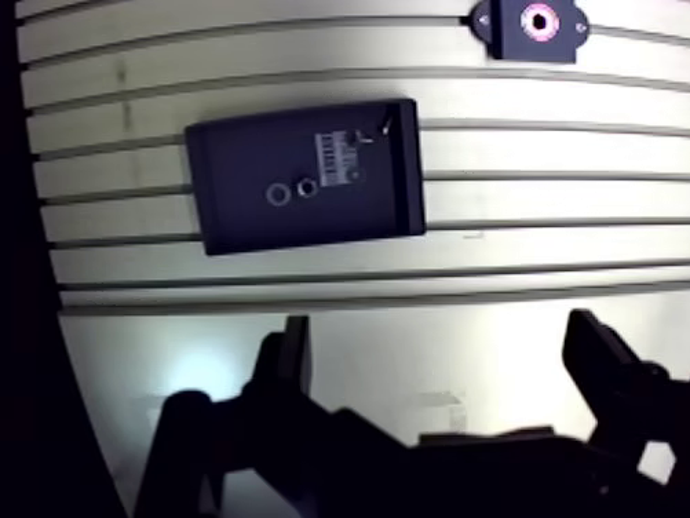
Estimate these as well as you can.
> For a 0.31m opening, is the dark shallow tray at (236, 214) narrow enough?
Yes
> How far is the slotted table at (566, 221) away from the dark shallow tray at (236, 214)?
0.337m
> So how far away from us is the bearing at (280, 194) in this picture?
0.498m
